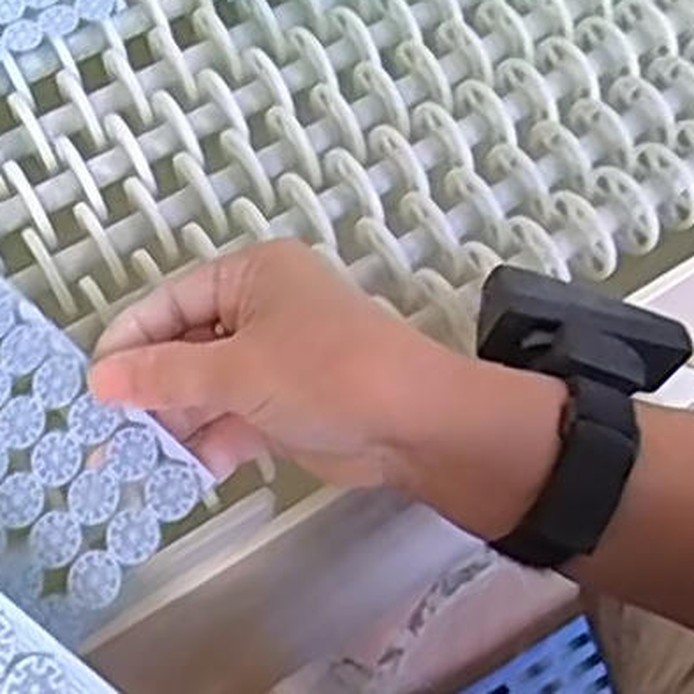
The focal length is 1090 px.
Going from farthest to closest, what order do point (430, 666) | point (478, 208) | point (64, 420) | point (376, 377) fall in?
point (430, 666), point (478, 208), point (64, 420), point (376, 377)

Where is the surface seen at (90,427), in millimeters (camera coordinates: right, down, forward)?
(-86, 26, 369)

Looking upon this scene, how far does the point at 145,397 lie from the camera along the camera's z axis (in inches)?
14.31

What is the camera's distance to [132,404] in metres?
0.37

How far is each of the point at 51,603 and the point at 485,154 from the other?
0.887 feet

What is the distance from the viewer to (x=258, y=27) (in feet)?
1.69

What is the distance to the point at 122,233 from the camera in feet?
1.54

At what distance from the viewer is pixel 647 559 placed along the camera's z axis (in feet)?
1.25

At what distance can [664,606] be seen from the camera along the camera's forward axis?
1.266 ft

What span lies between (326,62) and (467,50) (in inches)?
2.69

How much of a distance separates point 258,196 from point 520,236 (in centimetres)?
11.6

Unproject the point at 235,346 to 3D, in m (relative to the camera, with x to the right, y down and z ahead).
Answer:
(-0.035, -0.001, 0.347)

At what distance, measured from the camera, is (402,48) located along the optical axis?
507 mm

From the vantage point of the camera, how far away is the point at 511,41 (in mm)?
513

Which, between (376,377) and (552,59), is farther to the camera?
(552,59)

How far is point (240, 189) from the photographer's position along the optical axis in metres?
0.48

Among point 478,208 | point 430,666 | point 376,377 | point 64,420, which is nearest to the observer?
point 376,377

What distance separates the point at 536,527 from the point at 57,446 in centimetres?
15.9

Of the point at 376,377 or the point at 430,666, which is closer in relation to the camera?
the point at 376,377

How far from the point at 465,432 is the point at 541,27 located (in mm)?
259

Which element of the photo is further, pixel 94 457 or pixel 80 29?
pixel 80 29

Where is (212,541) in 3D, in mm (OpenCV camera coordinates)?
(-48, 69, 399)

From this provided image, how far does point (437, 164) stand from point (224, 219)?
0.10 m
